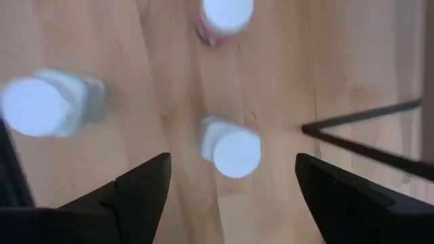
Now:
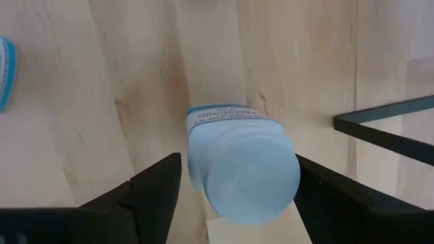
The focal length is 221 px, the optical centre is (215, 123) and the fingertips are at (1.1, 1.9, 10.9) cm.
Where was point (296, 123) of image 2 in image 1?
[277, 131]
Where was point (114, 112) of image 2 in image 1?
[160, 123]
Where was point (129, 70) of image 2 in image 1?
[170, 97]
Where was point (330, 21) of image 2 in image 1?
[295, 63]
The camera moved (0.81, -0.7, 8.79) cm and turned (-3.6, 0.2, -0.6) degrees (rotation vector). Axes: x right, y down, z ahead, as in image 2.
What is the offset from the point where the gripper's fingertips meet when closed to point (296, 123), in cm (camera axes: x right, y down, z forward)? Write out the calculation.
In image 1: (277, 131)
Lens distortion: small
Corrected for the turn = (277, 131) rotated by (3.6, -0.2, 0.6) degrees = (276, 118)
Disparity in x = 276 - 296 = -20 px
Pixels from centre = 276 - 215 = 61 px
Depth = (focal length × move right - pixels from centre × move ahead) / disparity = (221 × 0.81 - 61 × 8.79) / (-20) = (179.01 - 536.19) / (-20) = -357.18 / (-20) = 17.9 cm
Right of the camera = (x - centre x) × depth / focal length = (296 - 215) × 17.9 / 221 = 6.6 cm
Down from the camera = (y - centre y) × depth / focal length = (123 - 123) × 17.9 / 221 = 0.0 cm
From the fingertips = (right, down, depth) - fingertips = (6.6, 0.0, 17.9) - (1.1, 1.9, 10.9) = (5.5, -1.9, 7.0) cm
Would the fingertips close on that exact spot? no
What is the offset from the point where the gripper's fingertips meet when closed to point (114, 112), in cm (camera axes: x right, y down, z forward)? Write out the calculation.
In image 1: (160, 123)
Lens distortion: small
Corrected for the turn = (160, 123) rotated by (3.6, -0.2, 0.6) degrees = (159, 109)
Disparity in x = 159 - 114 = 45 px
Pixels from centre = 159 - 215 = -56 px
Depth = (focal length × move right - pixels from centre × move ahead) / disparity = (221 × 0.81 - (-56) × 8.79) / 45 = (179.01 - (-492.24)) / 45 = 671.25 / 45 = 14.9 cm
Right of the camera = (x - centre x) × depth / focal length = (114 - 215) × 14.9 / 221 = -6.8 cm
Down from the camera = (y - centre y) × depth / focal length = (112 - 123) × 14.9 / 221 = -0.7 cm
From the fingertips = (right, down, depth) - fingertips = (-6.8, -0.7, 14.9) - (1.1, 1.9, 10.9) = (-7.9, -2.6, 4.0) cm
Would the fingertips close on that exact spot? no
